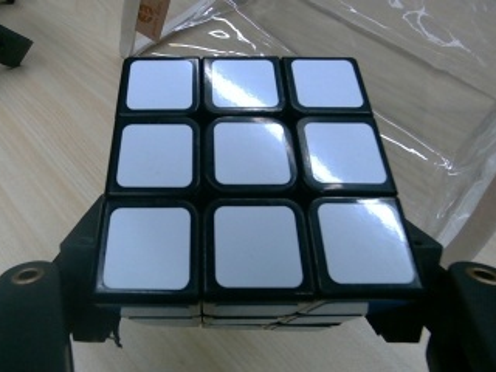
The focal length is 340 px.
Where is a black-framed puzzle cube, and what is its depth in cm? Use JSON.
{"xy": [251, 239], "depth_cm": 6.7}
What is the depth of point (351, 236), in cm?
6.7
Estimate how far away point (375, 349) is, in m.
0.15
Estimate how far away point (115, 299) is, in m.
0.06
